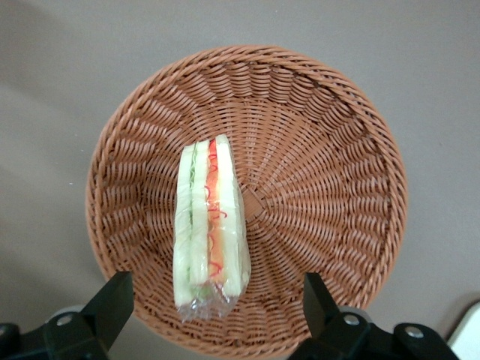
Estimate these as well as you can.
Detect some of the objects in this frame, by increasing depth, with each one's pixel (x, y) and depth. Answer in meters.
wrapped sandwich: [211, 263]; 0.203 m
brown wicker basket: [321, 172]; 0.299 m

